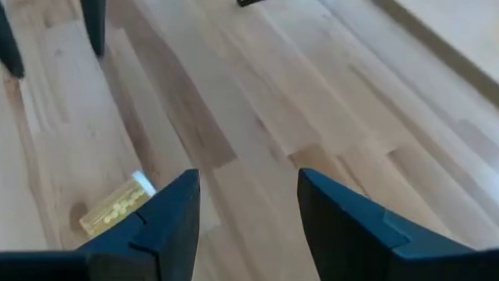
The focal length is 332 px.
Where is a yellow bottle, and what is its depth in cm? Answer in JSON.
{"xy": [115, 203], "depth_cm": 29.6}
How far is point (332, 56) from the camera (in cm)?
41.0
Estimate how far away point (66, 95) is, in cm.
36.1
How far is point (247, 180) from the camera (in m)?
0.314
